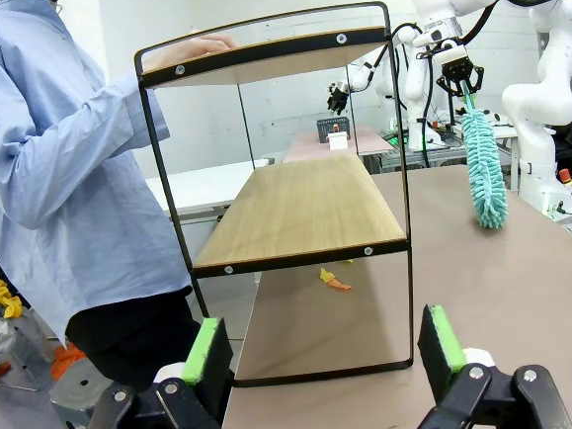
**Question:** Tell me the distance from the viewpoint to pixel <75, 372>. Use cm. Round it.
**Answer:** about 72 cm

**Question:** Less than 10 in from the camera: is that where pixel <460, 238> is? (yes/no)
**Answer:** no

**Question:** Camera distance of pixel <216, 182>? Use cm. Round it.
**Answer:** about 140 cm

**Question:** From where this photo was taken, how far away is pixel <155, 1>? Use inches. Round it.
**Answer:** about 86 in

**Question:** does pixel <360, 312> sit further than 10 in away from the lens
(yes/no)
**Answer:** yes

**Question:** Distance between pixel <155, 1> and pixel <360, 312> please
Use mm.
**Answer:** about 2635 mm

